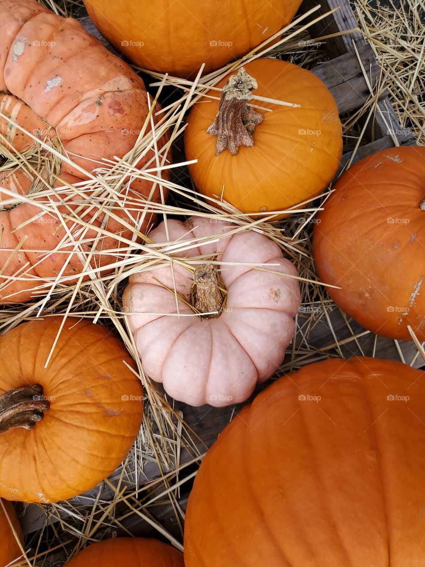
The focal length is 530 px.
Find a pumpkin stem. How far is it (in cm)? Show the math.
Pixel: (235, 114)
Edge pixels: (230, 153), (243, 68)
Size in pixels = √((243 - 230)² + (153 - 68)²) = 86 px
Physical size ≈ 9.7 cm
Distance from the camera = focal length · physical size / size in pixels = 530 · 9.7 / 86 = 59.8 cm
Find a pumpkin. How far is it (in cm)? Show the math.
Pixel: (228, 303)
Edge pixels: (187, 402), (237, 227)
Size in pixels = √((237 - 187)² + (402 - 227)²) = 182 px
Physical size ≈ 22.2 cm
Distance from the camera = focal length · physical size / size in pixels = 530 · 22.2 / 182 = 64.6 cm
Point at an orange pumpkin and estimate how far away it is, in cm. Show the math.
Pixel: (265, 138)
Edge pixels: (194, 180), (333, 99)
Size in pixels = √((333 - 194)² + (180 - 99)²) = 161 px
Physical size ≈ 19.2 cm
Distance from the camera = focal length · physical size / size in pixels = 530 · 19.2 / 161 = 63.2 cm
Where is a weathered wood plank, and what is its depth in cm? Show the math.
Pixel: (349, 78)
Edge pixels: (338, 111), (368, 45)
Size in pixels = √((368 - 338)² + (111 - 45)²) = 72 px
Physical size ≈ 10.1 cm
Distance from the camera = focal length · physical size / size in pixels = 530 · 10.1 / 72 = 74.3 cm
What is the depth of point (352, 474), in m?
0.50
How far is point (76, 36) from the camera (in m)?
0.63
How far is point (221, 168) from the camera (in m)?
0.64
